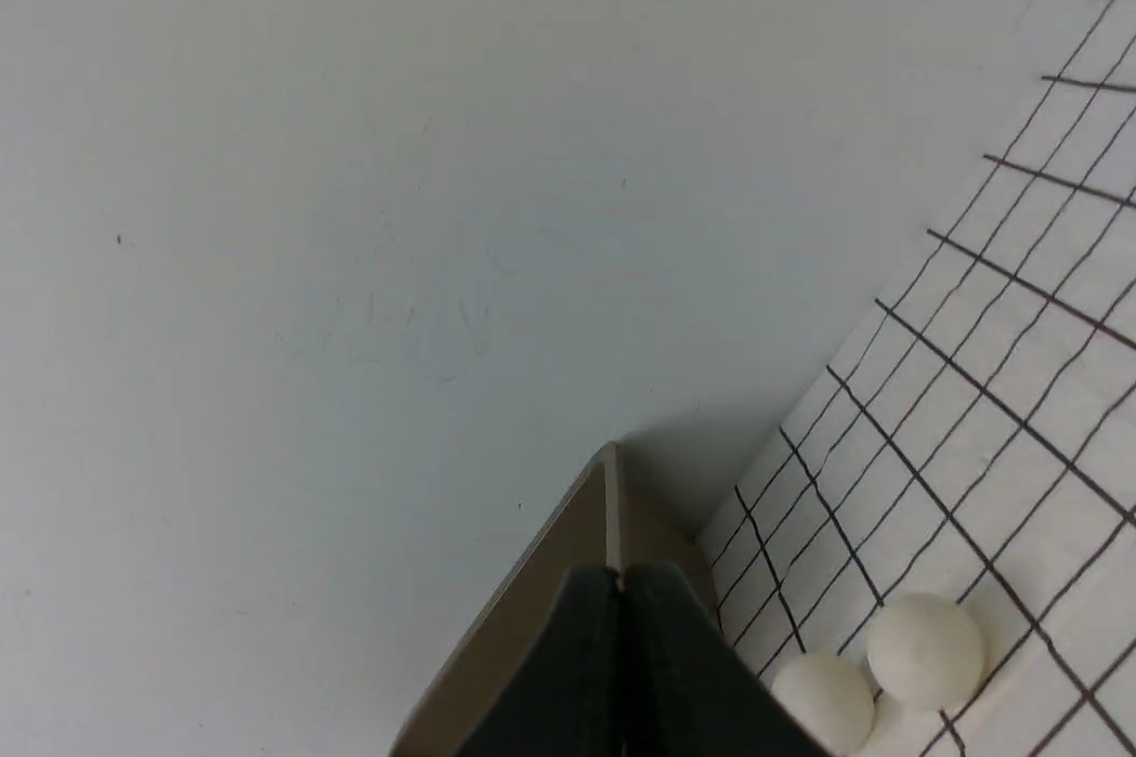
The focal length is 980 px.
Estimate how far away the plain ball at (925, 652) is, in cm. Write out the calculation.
Actual size ≈ 4.2 cm
Edge pixels: (925, 594), (925, 710)
Size in the image = 710 - 594 = 116 px
Depth = focal length * actual size / size in the image = 980 * 4.2 / 116 = 35.5 cm
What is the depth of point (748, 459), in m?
0.638
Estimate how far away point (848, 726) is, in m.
0.399
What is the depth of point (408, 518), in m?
0.656
